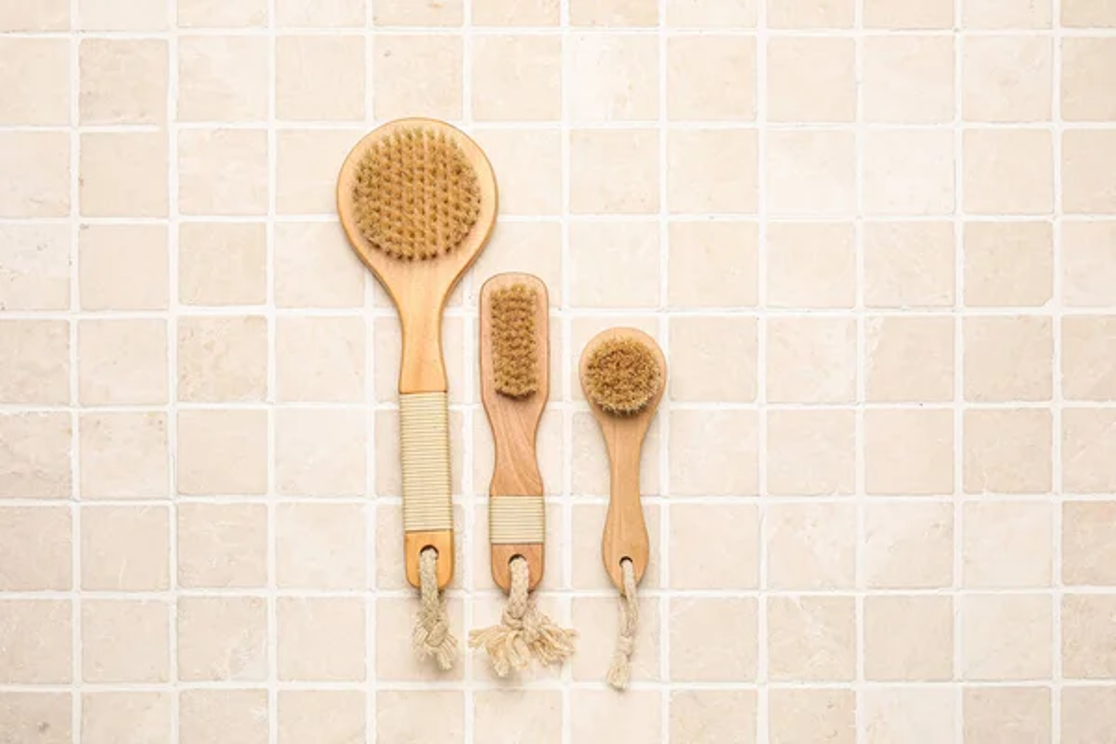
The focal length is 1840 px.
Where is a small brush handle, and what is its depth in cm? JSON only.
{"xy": [624, 508], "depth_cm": 93.1}
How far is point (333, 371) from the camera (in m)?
0.943
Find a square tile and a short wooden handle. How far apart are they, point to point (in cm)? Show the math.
Square tile: pixel (1007, 79), depth: about 94.5 cm
Short wooden handle: pixel (426, 482), depth: about 92.7 cm
Difference in the image plane: about 36.2 cm
Depth difference = 94.5 - 92.7 = 1.8 cm
Straight-line distance = sqrt(difference in the image plane^2 + depth difference^2) = sqrt(36.2^2 + 1.8^2) = 36.2 cm
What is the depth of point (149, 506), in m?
0.943
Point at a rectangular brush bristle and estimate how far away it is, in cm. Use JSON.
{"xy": [514, 341], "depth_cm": 92.8}
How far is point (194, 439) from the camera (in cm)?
94.2
